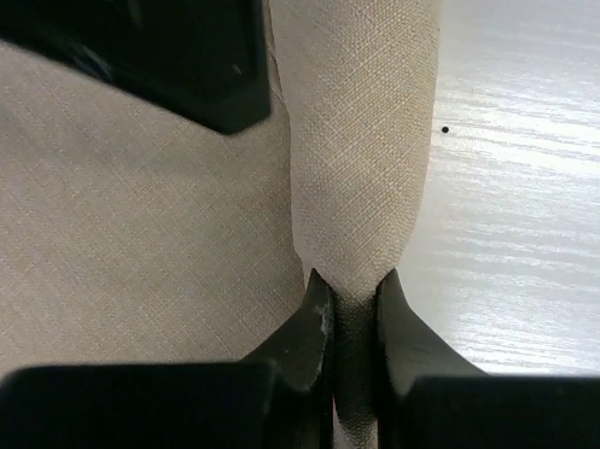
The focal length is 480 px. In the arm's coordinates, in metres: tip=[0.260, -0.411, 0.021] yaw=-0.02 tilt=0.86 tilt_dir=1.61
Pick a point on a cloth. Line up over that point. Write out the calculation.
Cloth: at (132, 231)
Spot straight below the gripper: (357, 279)
Gap right in the picture ≈ -0.080 m
Gap up in the picture ≈ 0.014 m
Picture right, in the arm's axes = (cos(yaw), sin(yaw)) = (cos(-0.02), sin(-0.02)) = (1.000, -0.020)
Picture up, in the arm's axes = (-sin(yaw), cos(yaw)) = (0.020, 1.000)
Move = gap right * picture right + gap up * picture up = -0.080 * (1.000, -0.020) + 0.014 * (0.020, 1.000) = (-0.080, 0.016) m
Goal = tip + move = (0.260, -0.411) + (-0.080, 0.016) = (0.180, -0.395) m
Distance to move = sqrt((-0.080)^2 + 0.016^2) = 0.082 m
Lined up to begin with (within 0.02 m)? 0.082 >= 0.02, so no
